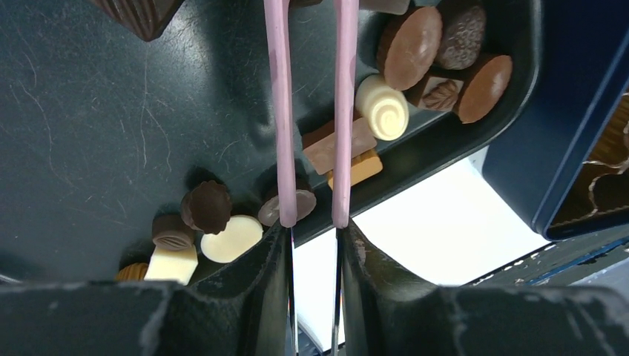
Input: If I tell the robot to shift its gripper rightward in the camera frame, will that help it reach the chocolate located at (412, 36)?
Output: yes
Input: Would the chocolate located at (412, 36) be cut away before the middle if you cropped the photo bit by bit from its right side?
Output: yes
